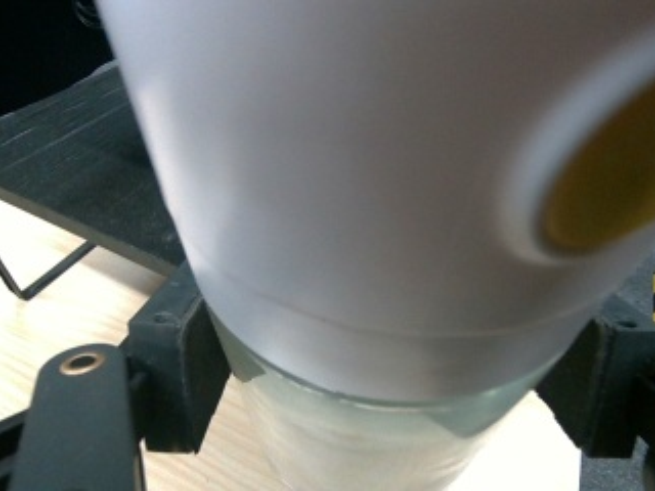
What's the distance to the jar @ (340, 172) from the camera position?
approximately 4.1cm

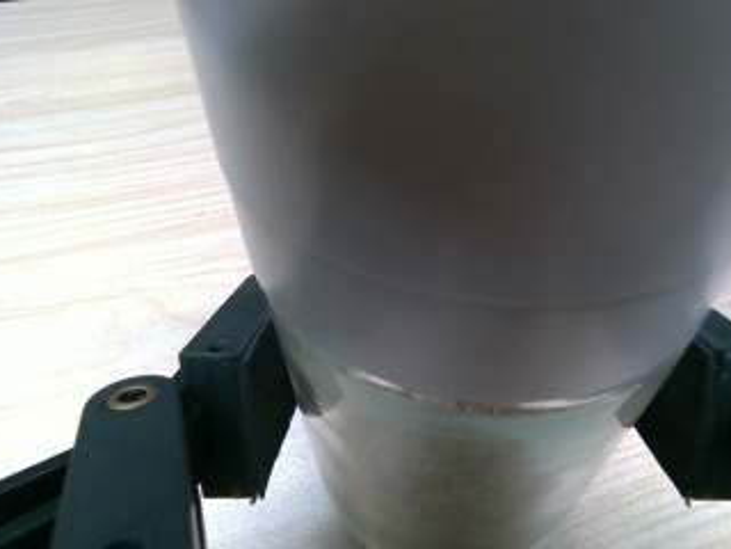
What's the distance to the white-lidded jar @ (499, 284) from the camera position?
approximately 4.7cm

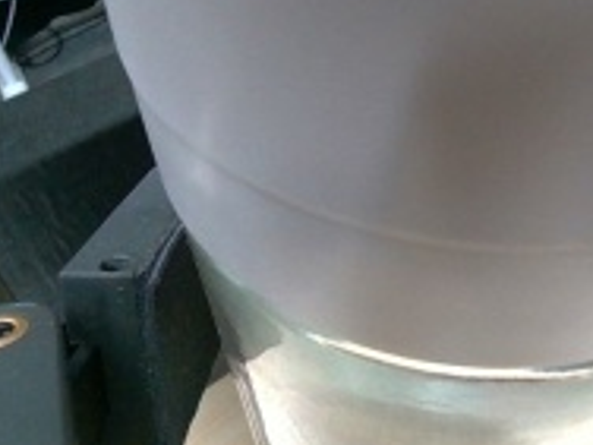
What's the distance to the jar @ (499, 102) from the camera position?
approximately 4.2cm

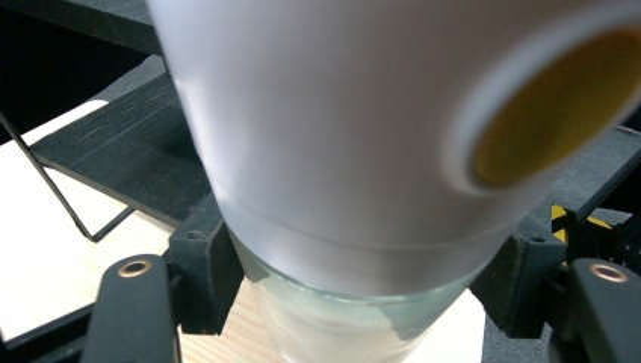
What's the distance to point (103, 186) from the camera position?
approximately 29.8cm

